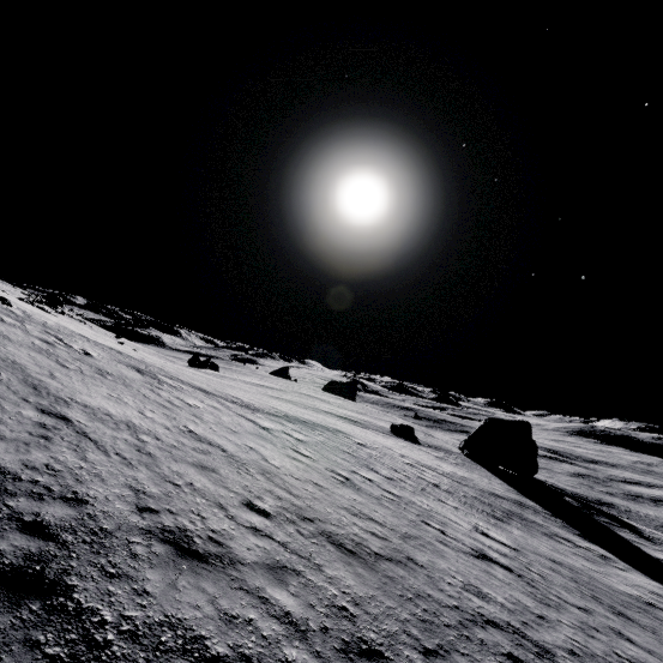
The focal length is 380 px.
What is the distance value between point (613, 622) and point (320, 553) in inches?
404

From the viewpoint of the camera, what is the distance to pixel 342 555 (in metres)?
9.14

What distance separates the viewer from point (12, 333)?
15.7m

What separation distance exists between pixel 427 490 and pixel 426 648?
12.7 m

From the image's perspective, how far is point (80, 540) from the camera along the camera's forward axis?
247 inches

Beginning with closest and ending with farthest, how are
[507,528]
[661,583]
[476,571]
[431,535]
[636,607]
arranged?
[476,571] → [431,535] → [636,607] → [507,528] → [661,583]

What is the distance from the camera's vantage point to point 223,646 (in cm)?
537

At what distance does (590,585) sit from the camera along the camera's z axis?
14843mm

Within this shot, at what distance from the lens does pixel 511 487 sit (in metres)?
33.5

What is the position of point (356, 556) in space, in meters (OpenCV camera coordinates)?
(0.61, 5.49, 9.36)

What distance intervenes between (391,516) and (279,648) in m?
8.18

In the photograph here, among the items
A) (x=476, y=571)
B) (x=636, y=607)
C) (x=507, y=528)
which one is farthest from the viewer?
(x=507, y=528)

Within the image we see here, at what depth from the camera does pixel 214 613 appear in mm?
5883

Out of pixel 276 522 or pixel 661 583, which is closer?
pixel 276 522

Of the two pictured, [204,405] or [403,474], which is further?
[403,474]

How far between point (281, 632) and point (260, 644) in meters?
0.47

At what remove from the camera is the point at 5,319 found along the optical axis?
1728 centimetres

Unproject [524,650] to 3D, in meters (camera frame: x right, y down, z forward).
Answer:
(4.15, 6.89, 8.32)

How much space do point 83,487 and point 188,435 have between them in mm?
5255

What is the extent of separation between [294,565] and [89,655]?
13.5 ft

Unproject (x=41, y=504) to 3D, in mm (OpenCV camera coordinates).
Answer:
(-5036, 3023, 6725)

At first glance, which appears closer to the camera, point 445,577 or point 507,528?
point 445,577

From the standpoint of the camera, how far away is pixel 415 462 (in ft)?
89.9
